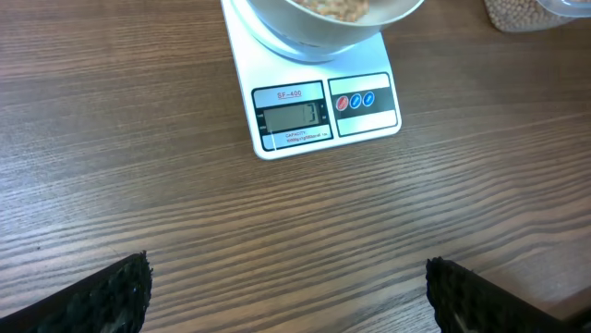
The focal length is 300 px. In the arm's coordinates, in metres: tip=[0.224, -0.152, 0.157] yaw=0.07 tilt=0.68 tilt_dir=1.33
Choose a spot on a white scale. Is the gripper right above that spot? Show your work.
White scale: at (319, 92)
Spot straight below the gripper: (246, 241)
Error right in the picture: about 0.059 m
Error up in the picture: about 0.135 m
Picture right, in the arm's axes = (cos(yaw), sin(yaw)) = (cos(0.07), sin(0.07)) = (0.998, 0.070)
Picture up, in the arm's axes = (-sin(yaw), cos(yaw)) = (-0.070, 0.998)
Move = error right * picture right + error up * picture up = 0.059 * (0.998, 0.070) + 0.135 * (-0.070, 0.998) = (0.049, 0.139) m
Target = tip + move = (0.224, -0.152) + (0.049, 0.139) = (0.273, -0.013) m
Distance to move = sqrt(0.049^2 + 0.139^2) = 0.147 m
Lined up (within 0.02 m)? 0.147 >= 0.02, so no
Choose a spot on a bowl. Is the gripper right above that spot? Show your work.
Bowl: at (315, 30)
Spot straight below the gripper: (246, 241)
Error right in the picture: about 0.035 m
Error up in the picture: about 0.149 m
Picture right, in the arm's axes = (cos(yaw), sin(yaw)) = (cos(0.07), sin(0.07)) = (0.998, 0.070)
Picture up, in the arm's axes = (-sin(yaw), cos(yaw)) = (-0.070, 0.998)
Move = error right * picture right + error up * picture up = 0.035 * (0.998, 0.070) + 0.149 * (-0.070, 0.998) = (0.025, 0.151) m
Target = tip + move = (0.224, -0.152) + (0.025, 0.151) = (0.249, -0.001) m
Distance to move = sqrt(0.025^2 + 0.151^2) = 0.153 m
Lined up (within 0.02 m)? 0.153 >= 0.02, so no
